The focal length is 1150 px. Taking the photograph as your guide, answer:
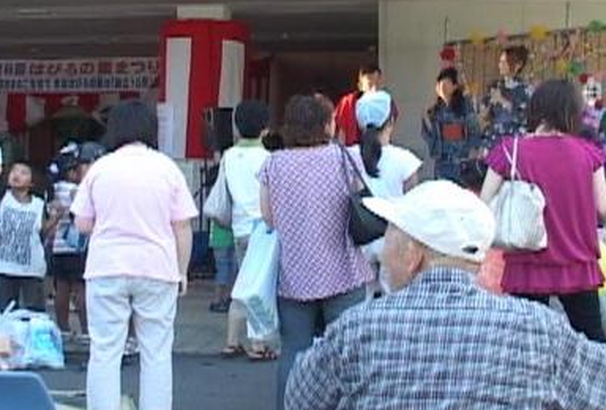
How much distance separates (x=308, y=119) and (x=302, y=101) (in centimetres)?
9

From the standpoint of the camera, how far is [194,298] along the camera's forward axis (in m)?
9.79

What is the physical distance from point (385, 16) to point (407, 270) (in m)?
9.96

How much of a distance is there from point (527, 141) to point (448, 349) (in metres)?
2.22

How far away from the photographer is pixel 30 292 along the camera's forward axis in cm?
680

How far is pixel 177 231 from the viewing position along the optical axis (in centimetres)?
470

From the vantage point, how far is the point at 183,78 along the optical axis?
12.3 m

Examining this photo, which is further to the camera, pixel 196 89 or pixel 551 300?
pixel 196 89

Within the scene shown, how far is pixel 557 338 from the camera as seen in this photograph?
90.3 inches

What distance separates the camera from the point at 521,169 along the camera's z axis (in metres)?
4.27

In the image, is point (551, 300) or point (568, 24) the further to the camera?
point (568, 24)

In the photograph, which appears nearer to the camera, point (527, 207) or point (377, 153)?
point (527, 207)

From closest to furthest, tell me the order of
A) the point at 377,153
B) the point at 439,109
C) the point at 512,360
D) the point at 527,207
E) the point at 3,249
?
the point at 512,360 < the point at 527,207 < the point at 377,153 < the point at 3,249 < the point at 439,109

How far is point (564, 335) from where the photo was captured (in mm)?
2304

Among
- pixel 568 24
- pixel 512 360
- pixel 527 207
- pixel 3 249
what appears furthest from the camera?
pixel 568 24

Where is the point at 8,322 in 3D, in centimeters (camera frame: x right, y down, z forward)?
(-99, 40, 395)

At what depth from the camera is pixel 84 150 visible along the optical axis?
7757 millimetres

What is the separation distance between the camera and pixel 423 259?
2.43 m

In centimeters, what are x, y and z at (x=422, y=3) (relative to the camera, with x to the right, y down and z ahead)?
(126, -214, 1206)

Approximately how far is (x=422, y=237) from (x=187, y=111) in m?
10.1

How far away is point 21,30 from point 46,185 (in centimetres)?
709

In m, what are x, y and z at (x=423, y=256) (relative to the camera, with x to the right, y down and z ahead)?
(0.26, 0.11, 2.43)

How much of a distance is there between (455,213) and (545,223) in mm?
1945
